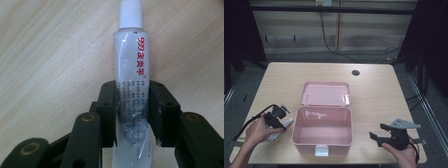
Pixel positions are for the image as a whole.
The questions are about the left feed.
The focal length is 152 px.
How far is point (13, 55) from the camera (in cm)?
10.3
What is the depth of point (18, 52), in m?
0.102
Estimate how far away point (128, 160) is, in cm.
9.1
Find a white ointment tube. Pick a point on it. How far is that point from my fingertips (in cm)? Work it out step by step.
Where the fingertips would meet: at (131, 92), depth: about 11.2 cm
White ointment tube: at (131, 66), depth: about 8.3 cm
Ahead = object depth - fingertip depth = 8.3 - 11.2 = -2.9 cm
Right of the fingertips: about -0.2 cm
Down from the fingertips: about -1.6 cm
Total distance = sqrt(ahead^2 + right^2 + down^2) = sqrt((-2.9)^2 + (-0.2)^2 + (-1.6)^2) = 3.3 cm
